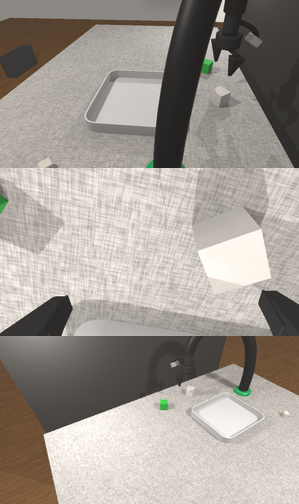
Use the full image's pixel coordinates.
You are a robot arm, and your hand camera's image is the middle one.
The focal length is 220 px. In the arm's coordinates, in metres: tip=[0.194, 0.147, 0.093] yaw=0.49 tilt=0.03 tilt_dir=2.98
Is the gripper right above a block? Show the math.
Block: pixel (231, 250)
Where the gripper would land: (166, 219)
Gap right in the picture ≈ 0.043 m
Gap up in the picture ≈ -0.006 m
Picture right, in the arm's axes = (cos(yaw), sin(yaw)) = (cos(0.49), sin(0.49)) = (0.882, 0.471)
Picture up, in the arm's axes = (-sin(yaw), cos(yaw)) = (-0.471, 0.882)
Move = gap right · picture right + gap up · picture up = 0.043 · (0.882, 0.471) + (-0.006) · (-0.471, 0.882) = (0.041, 0.015) m
Target = tip + move = (0.194, 0.147) + (0.041, 0.015) = (0.235, 0.162) m
Length of the move = √(0.041² + 0.015²) = 0.044 m
Lined up (within 0.02 m)? 0.044 ≥ 0.02, so no
